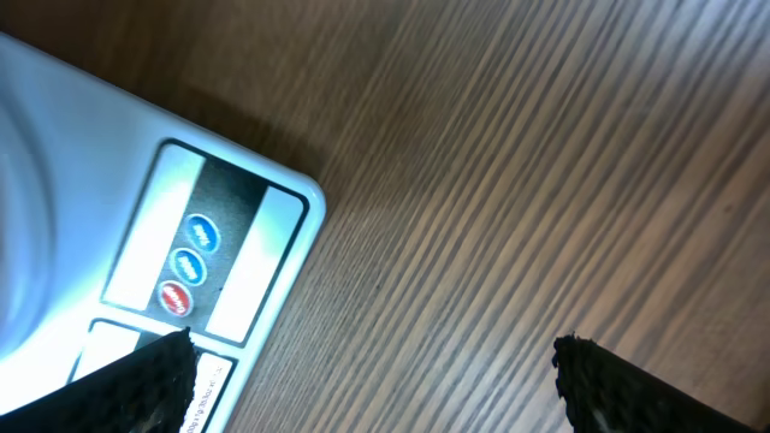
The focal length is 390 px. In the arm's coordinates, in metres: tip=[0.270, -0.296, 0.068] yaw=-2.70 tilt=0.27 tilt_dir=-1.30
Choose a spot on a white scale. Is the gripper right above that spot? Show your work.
White scale: at (161, 224)
Where the gripper would land: (375, 263)
Gap right in the image ≈ -0.078 m
Gap up in the image ≈ 0.022 m
Image right, in the arm's axes = (cos(yaw), sin(yaw)) = (cos(-2.70), sin(-2.70)) = (-0.904, -0.427)
Image up, in the arm's axes = (-sin(yaw), cos(yaw)) = (0.427, -0.904)
Move = gap right · image right + gap up · image up = -0.078 · (-0.904, -0.427) + 0.022 · (0.427, -0.904) = (0.080, 0.013) m
Target = tip + move = (0.270, -0.296) + (0.080, 0.013) = (0.350, -0.283) m
Length of the move = √(0.080² + 0.013²) = 0.081 m
Lined up (within 0.02 m)? 0.081 ≥ 0.02, so no
